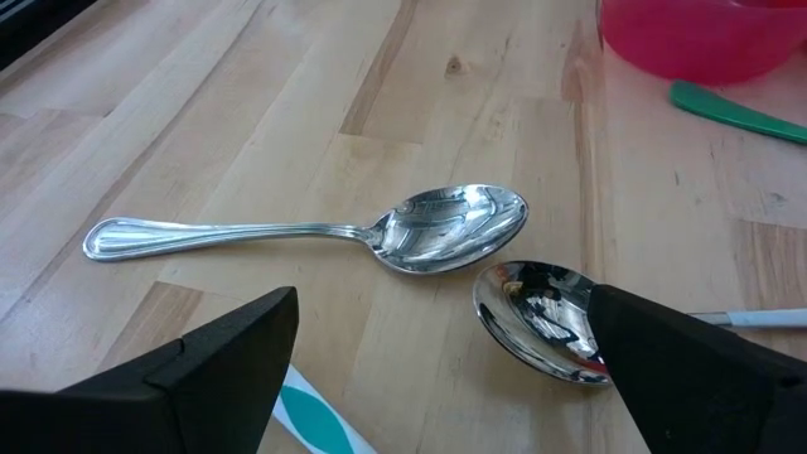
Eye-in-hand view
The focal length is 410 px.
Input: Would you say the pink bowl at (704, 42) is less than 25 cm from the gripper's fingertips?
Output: yes
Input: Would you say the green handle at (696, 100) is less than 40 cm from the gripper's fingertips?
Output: yes
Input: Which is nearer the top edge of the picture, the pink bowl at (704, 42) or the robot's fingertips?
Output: the pink bowl at (704, 42)
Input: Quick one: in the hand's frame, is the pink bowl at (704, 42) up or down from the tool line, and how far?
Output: up: 7.4 cm
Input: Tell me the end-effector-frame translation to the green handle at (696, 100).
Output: right: 13.9 cm / up: 4.8 cm / forward: 12.4 cm
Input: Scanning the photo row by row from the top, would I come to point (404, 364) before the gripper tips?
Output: no
